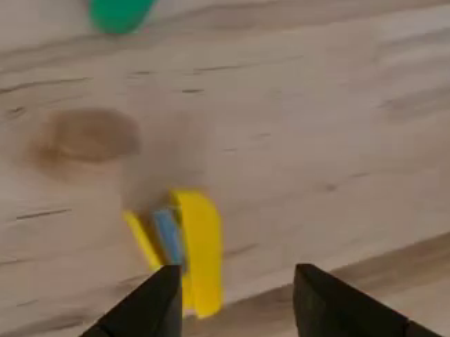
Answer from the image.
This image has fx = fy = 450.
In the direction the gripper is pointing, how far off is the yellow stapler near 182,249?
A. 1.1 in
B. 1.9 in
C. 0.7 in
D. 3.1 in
A
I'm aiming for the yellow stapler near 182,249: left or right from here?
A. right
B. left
B
